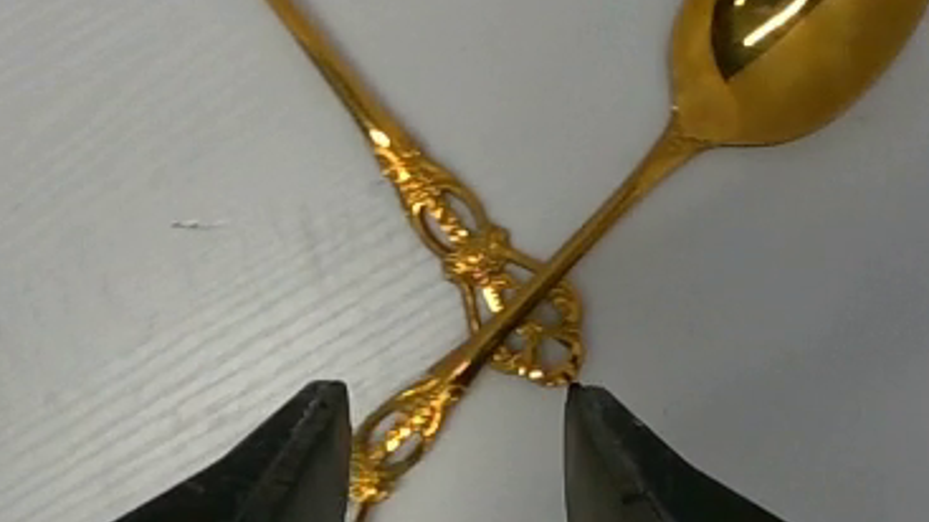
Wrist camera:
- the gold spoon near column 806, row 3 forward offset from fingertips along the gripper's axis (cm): 8.6
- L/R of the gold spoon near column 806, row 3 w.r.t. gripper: right
